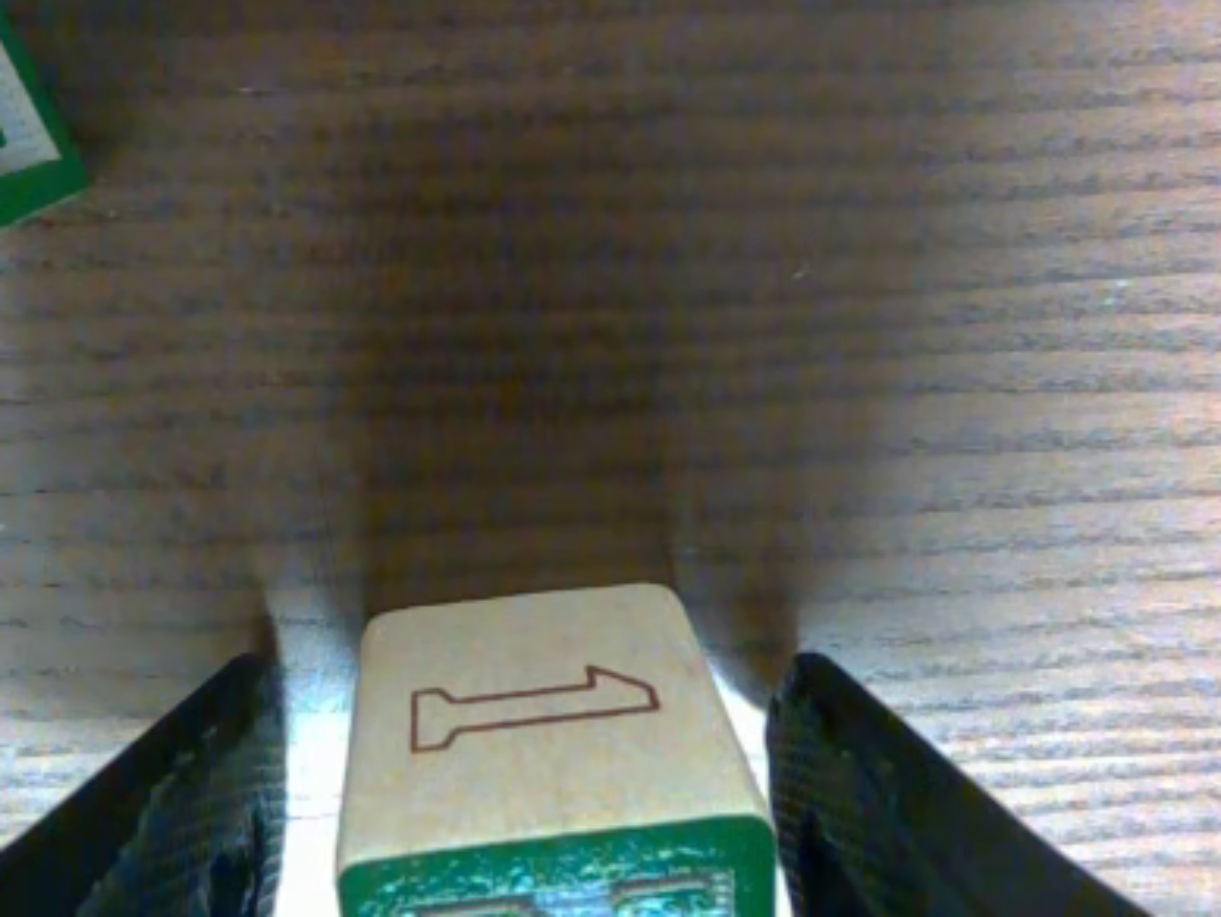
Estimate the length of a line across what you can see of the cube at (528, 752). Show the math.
True span ≈ 2.8 cm
Opposite edges: (349, 752), (739, 752)
Span in pixels = 739 − 349 = 390 px
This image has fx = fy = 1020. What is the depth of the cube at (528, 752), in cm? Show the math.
Distance = focal length × true span / span in pixels = 1020 × 2.8 / 390 = 7.3 cm
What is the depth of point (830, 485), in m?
0.093
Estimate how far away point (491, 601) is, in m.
0.093
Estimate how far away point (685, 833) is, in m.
0.066
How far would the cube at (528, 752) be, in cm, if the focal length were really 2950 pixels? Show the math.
Distance = focal length × true span / span in pixels = 2950 × 2.8 / 390 = 21.2 cm
